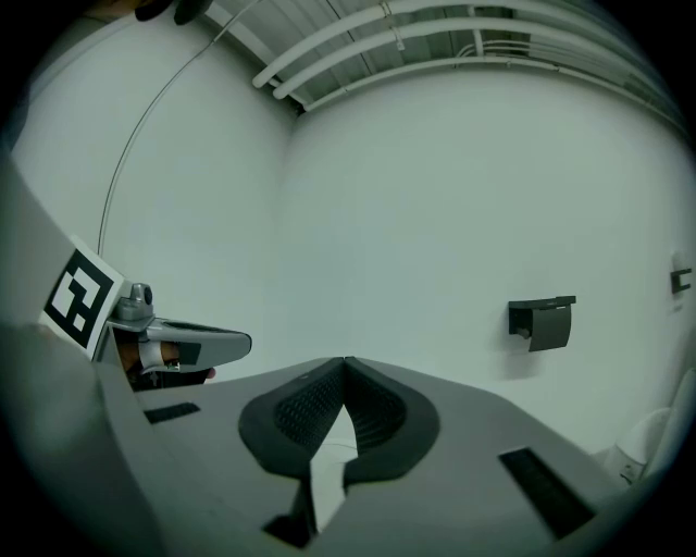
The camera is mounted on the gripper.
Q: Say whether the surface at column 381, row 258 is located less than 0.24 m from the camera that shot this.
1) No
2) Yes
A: 1)
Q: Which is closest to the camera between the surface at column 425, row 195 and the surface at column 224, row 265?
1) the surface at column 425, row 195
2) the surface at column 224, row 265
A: 1)
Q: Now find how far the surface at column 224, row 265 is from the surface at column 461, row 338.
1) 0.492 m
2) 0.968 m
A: 2)
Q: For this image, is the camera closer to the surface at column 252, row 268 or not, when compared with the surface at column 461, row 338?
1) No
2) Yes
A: 1)
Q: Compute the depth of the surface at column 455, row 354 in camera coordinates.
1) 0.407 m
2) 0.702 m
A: 1)
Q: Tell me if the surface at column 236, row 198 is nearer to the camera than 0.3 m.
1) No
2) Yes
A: 1)
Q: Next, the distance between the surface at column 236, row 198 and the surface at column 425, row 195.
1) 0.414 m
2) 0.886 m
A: 2)
